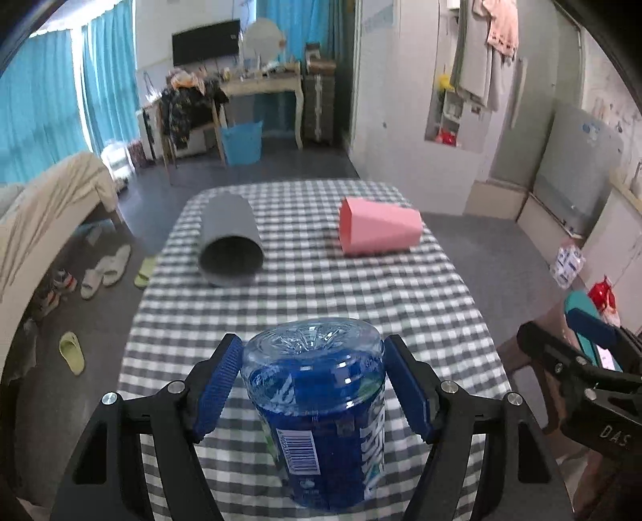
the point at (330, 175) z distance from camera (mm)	1661
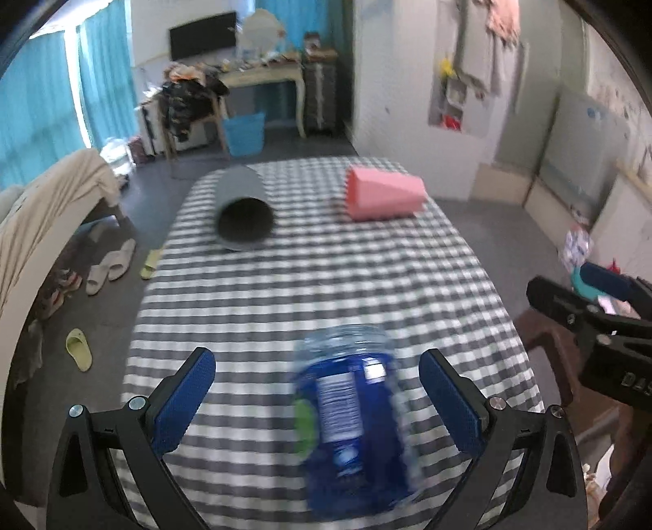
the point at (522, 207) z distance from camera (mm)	1386
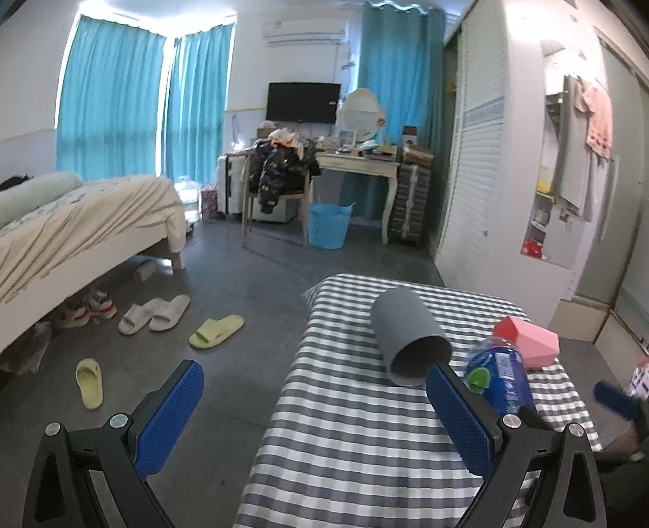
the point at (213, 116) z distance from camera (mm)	2722
